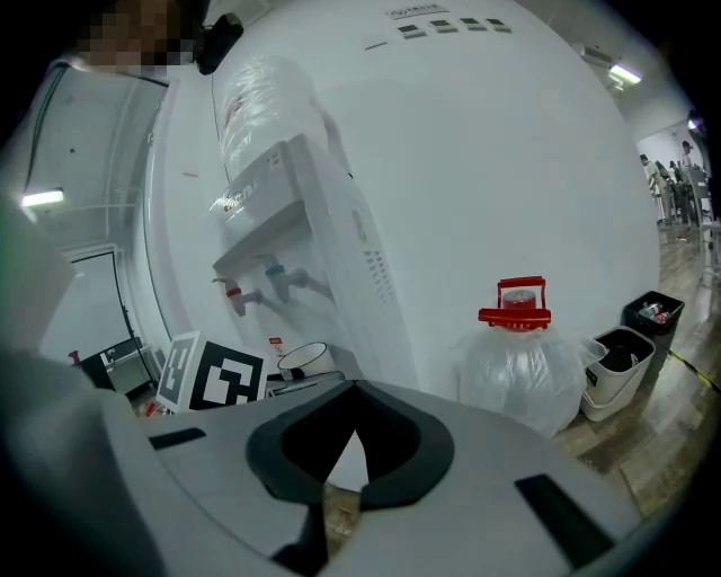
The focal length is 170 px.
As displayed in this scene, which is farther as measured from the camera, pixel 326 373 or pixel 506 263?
pixel 506 263

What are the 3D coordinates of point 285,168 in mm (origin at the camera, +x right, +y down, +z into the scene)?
(-93, -155, 177)

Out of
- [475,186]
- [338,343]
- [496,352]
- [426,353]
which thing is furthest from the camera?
[426,353]

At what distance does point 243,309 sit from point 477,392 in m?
0.493

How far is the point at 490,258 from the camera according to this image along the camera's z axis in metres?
0.363

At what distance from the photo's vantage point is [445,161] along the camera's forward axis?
13.44 inches

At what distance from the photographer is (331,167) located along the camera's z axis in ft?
0.787

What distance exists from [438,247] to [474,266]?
0.344ft

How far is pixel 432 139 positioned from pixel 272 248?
0.469 metres

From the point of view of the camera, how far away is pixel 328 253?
0.205 meters

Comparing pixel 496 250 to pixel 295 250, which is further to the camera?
pixel 496 250

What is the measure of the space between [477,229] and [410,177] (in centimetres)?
21.1

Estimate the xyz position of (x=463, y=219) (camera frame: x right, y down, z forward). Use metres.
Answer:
(0.254, -0.177, 0.363)

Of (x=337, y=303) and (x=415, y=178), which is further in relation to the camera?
(x=415, y=178)

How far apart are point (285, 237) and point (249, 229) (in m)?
0.060

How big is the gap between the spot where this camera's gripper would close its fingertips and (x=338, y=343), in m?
0.130

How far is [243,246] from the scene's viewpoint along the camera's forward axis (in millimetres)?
233

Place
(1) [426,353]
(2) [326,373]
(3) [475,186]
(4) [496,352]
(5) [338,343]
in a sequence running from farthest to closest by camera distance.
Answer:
(1) [426,353], (3) [475,186], (4) [496,352], (5) [338,343], (2) [326,373]

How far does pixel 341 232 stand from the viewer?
22.3 cm

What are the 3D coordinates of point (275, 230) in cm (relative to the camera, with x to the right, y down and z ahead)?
(-11.7, -8.5, 21.6)

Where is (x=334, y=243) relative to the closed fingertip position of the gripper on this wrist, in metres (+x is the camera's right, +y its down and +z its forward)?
(-0.025, -0.111, 0.097)

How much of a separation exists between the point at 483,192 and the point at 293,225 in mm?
442

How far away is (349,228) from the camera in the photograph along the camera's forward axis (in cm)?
25.4

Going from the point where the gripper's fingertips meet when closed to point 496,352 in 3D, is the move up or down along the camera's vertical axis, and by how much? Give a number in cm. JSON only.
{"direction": "down", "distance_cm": 6.2}

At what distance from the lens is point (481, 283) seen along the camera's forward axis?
15.03 inches

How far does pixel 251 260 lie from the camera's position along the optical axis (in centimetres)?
24.5

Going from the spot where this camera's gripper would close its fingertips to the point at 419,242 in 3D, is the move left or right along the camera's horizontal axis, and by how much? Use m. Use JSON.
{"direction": "right", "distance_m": 0.157}
